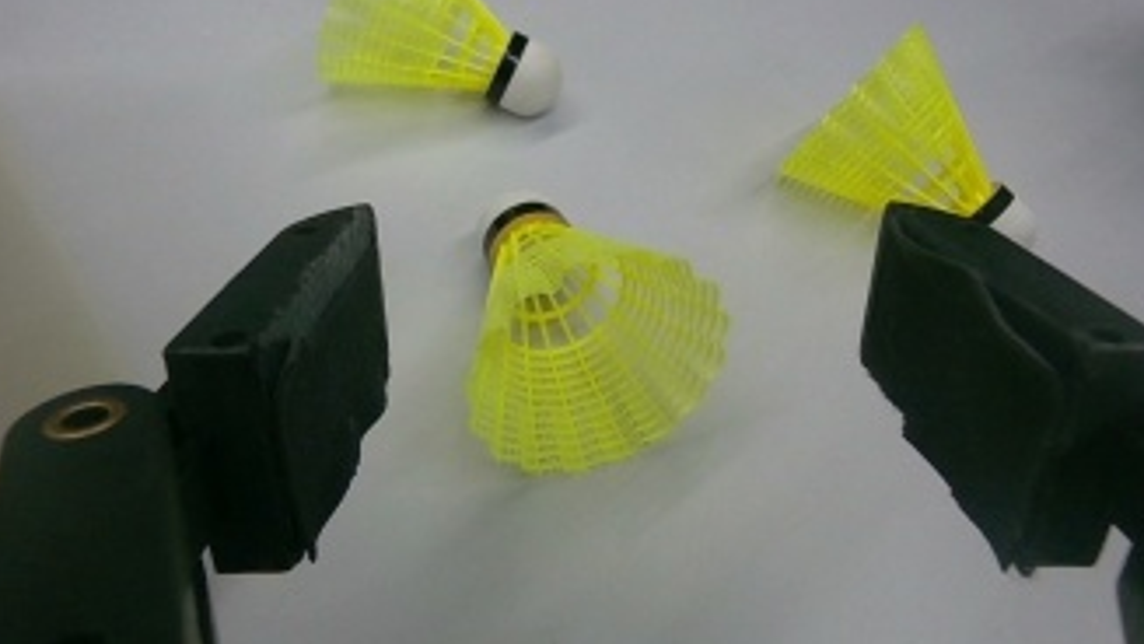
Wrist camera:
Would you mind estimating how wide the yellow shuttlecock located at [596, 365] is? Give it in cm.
Close to 6.0 centimetres.
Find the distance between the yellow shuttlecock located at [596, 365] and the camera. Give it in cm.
Around 20.8 centimetres.
